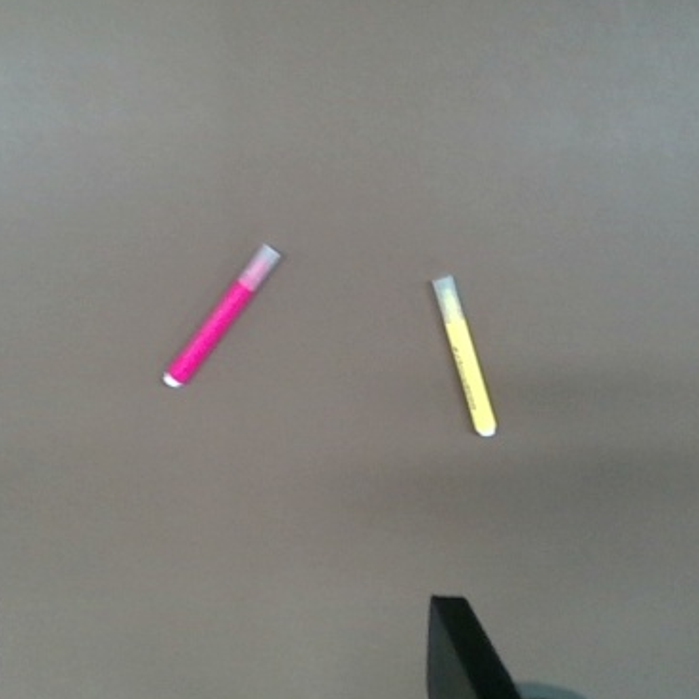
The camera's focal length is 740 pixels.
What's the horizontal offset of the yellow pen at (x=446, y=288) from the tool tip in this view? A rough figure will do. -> right 15 centimetres
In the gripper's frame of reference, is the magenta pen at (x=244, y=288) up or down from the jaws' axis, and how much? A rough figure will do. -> up 5 centimetres
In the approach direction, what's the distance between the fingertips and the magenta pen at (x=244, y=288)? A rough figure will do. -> 41 centimetres
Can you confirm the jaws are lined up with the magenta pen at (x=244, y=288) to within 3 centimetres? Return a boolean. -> false
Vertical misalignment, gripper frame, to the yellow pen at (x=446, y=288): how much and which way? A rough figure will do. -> up 5 centimetres
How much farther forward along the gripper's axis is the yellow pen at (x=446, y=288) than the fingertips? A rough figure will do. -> 42 centimetres
